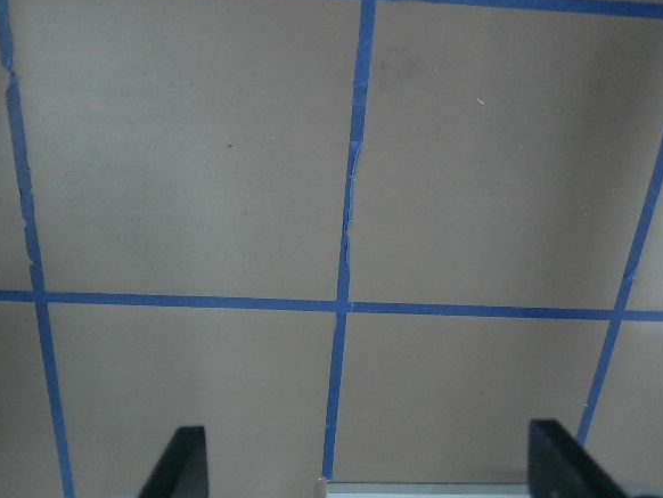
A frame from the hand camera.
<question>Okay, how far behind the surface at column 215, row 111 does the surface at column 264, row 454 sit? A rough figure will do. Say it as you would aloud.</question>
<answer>Five inches.</answer>
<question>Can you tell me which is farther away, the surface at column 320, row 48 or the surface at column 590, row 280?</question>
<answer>The surface at column 590, row 280.</answer>
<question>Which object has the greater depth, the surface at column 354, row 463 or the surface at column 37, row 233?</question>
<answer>The surface at column 354, row 463.</answer>
